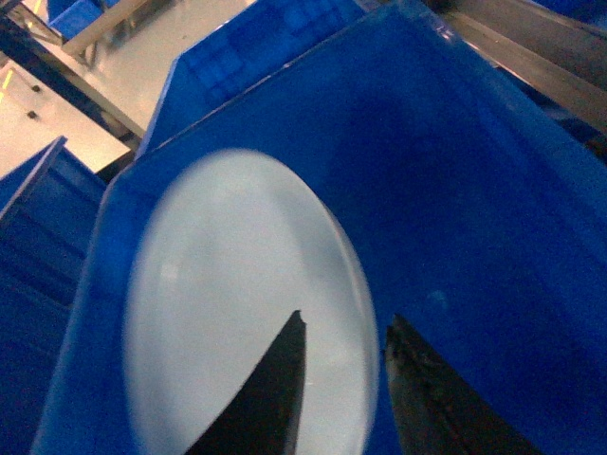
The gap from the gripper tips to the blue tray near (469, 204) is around 29.6 cm.
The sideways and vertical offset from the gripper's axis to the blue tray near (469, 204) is 13.6 cm to the right and 8.2 cm down.
